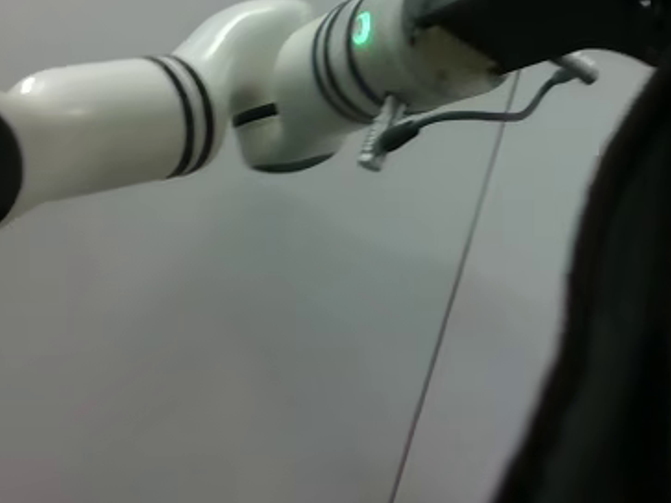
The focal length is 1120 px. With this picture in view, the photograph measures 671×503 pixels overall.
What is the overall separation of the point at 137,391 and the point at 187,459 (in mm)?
49

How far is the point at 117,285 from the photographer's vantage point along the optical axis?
0.662 m

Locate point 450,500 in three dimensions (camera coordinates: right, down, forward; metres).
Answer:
(0.071, 0.153, 0.700)

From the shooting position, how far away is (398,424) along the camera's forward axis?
2.277 ft

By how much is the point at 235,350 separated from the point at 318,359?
50mm

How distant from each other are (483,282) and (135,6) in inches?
10.69

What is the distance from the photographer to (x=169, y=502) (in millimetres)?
663

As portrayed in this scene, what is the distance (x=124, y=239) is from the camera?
66.4 centimetres

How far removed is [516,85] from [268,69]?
0.265m

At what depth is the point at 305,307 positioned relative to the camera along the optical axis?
0.684 meters

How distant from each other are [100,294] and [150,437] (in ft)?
0.283

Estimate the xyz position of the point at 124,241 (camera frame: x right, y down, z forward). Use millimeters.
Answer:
(-121, -6, 664)

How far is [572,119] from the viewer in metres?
0.730

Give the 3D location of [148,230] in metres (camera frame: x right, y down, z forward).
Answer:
(-0.108, -0.013, 0.667)

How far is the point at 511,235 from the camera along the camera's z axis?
28.20 inches

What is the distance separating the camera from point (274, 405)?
2.224 feet

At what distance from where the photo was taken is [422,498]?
69.6 centimetres

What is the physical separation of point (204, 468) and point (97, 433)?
0.209ft
